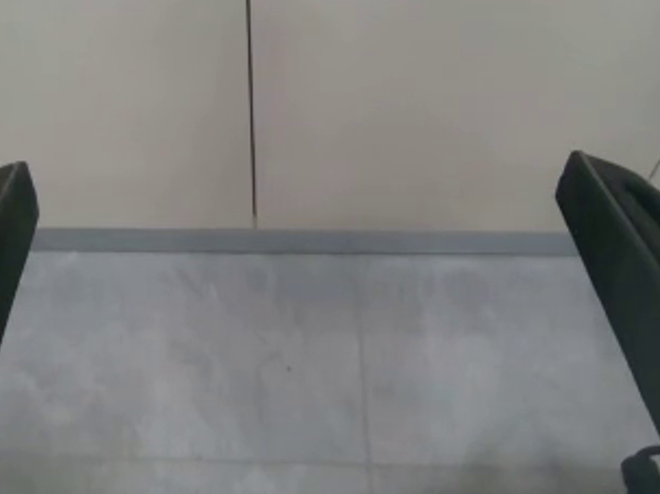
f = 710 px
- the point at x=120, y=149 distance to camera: 0.672 meters
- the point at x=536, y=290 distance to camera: 0.880 meters
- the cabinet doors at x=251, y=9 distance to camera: 0.562 meters
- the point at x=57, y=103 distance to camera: 0.618 meters
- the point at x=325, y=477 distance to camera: 0.712 meters
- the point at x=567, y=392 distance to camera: 0.799 meters
